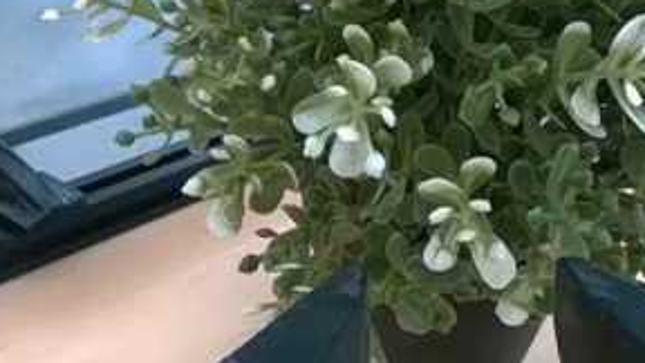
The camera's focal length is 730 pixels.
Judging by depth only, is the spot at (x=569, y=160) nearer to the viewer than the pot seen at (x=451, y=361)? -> yes
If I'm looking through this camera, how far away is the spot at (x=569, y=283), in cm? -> 9.6 centimetres
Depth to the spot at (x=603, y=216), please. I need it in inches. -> 4.8 inches
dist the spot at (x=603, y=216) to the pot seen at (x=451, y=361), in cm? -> 10.7 centimetres
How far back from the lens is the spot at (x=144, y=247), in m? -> 0.307 metres
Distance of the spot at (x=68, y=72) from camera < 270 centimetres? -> yes
